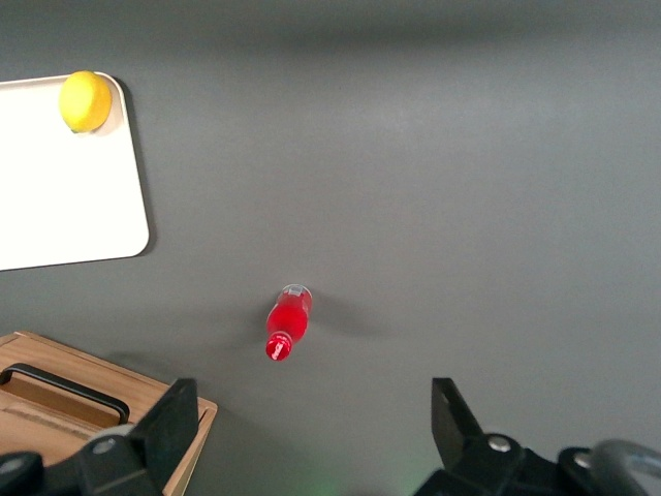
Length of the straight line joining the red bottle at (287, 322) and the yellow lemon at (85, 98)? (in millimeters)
~402 millimetres

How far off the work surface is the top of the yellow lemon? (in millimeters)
~49 millimetres

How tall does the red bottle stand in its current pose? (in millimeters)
~173 millimetres

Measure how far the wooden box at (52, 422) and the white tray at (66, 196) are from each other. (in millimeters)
~315 millimetres

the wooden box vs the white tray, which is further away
The white tray

